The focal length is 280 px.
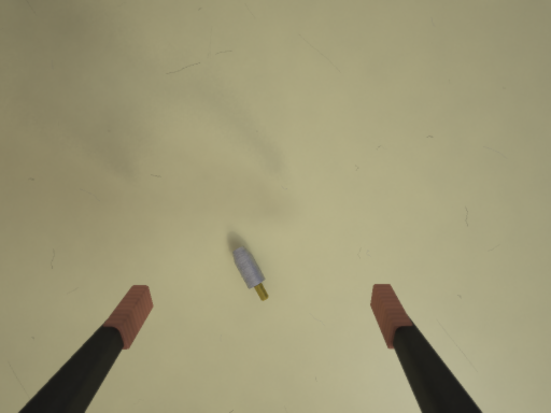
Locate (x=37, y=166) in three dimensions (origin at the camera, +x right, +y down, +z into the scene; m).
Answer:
(-0.169, -0.029, 0.195)

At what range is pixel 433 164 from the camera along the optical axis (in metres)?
0.188

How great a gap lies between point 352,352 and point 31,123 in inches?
10.74

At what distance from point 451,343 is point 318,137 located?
15.9 cm

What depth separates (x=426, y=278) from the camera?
0.590ft

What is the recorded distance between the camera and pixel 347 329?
17.7 cm

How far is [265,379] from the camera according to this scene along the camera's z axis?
0.575ft

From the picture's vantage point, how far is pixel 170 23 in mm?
205

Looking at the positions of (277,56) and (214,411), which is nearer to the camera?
(214,411)

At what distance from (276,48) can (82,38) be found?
5.70 inches

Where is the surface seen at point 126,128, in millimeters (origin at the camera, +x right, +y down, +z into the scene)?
(-106, -56, 197)

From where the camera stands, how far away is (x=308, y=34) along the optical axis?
0.201 meters

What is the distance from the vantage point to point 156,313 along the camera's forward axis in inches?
7.15

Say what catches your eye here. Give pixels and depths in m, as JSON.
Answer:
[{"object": "plug", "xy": [250, 271], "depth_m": 0.171}]

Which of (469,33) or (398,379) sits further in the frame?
(469,33)

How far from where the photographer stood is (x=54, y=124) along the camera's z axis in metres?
0.198

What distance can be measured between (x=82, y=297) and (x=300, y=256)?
0.148 metres
